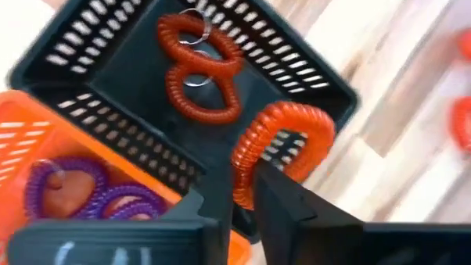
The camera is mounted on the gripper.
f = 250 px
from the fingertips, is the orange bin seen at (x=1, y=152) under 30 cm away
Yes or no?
Yes.
